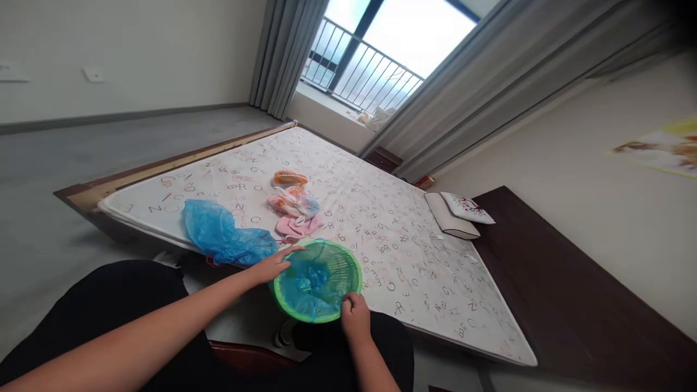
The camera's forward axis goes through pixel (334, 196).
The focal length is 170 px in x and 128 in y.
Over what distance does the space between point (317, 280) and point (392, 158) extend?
88.64 inches

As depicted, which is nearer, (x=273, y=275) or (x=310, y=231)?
(x=273, y=275)

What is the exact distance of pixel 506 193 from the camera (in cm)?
169.2

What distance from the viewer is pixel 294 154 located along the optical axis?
4.071ft

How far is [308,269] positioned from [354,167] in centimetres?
116.9

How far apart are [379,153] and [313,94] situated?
143.5cm

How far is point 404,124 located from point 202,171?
2160 millimetres

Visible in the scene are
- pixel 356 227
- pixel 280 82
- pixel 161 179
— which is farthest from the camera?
pixel 280 82

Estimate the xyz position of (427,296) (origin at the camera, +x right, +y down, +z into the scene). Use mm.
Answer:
(471, 669, 854)

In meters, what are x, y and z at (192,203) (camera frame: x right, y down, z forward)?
(-0.495, 0.033, 0.588)

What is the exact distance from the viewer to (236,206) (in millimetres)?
743

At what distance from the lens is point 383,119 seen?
6.921ft

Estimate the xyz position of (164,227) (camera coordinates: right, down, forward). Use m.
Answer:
(-0.586, 0.140, 0.580)

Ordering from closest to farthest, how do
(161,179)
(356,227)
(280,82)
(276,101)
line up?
1. (161,179)
2. (356,227)
3. (280,82)
4. (276,101)

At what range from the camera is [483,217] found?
5.022ft

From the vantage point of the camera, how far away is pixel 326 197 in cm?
104.1

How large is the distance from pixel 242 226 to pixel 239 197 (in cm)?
19.4

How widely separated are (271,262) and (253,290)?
545 mm

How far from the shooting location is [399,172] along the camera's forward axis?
2666 mm

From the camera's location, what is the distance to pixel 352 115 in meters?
2.387

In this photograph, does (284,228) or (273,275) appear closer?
(273,275)

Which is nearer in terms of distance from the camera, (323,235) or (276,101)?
(323,235)

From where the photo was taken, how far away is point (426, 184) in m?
2.693
